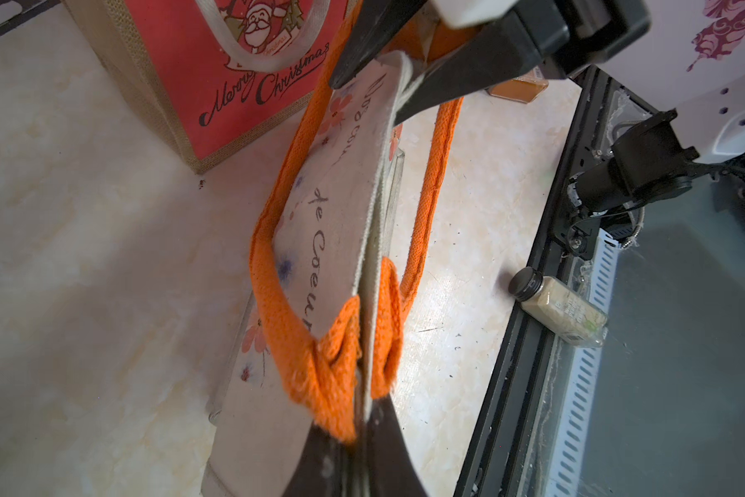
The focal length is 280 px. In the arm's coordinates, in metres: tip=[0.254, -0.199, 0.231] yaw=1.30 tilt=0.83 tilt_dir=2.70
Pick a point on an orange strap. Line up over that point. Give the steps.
Orange strap: pixel (316, 366)
Where the gripper would land: (311, 360)
Gap right in the picture ~ -0.012 m
Gap up in the picture ~ 0.009 m (as if seen from straight overhead; perspective puts the point's pixel below the landing spot)
Picture right, in the arm's axes = (cos(yaw), sin(yaw)) = (cos(1.30), sin(1.30)) = (0.267, 0.964)
Picture up, in the arm's axes = (-sin(yaw), cos(yaw)) = (-0.964, 0.267)
Move = gap right * picture right + gap up * picture up = -0.012 * (0.267, 0.964) + 0.009 * (-0.964, 0.267) = (-0.012, -0.009) m
Target = tip + move = (0.254, -0.199) + (-0.012, -0.009) = (0.242, -0.208) m
Distance to move = sqrt((-0.012)**2 + (-0.009)**2) = 0.015 m
Lined up before moving (within 0.02 m)? 0.015 < 0.02, so yes
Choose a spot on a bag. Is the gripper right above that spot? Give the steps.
Bag: pixel (186, 58)
Where the gripper would land: (311, 360)
Gap right in the picture ~ -0.122 m
Gap up in the picture ~ 0.227 m
Picture right, in the arm's axes = (cos(yaw), sin(yaw)) = (cos(1.30), sin(1.30)) = (0.267, 0.964)
Picture up, in the arm's axes = (-sin(yaw), cos(yaw)) = (-0.964, 0.267)
Move = gap right * picture right + gap up * picture up = -0.122 * (0.267, 0.964) + 0.227 * (-0.964, 0.267) = (-0.251, -0.057) m
Target = tip + move = (0.254, -0.199) + (-0.251, -0.057) = (0.003, -0.256) m
Distance to move = sqrt((-0.251)**2 + (-0.057)**2) = 0.257 m
Lined up (within 0.02 m)? 0.257 >= 0.02, so no
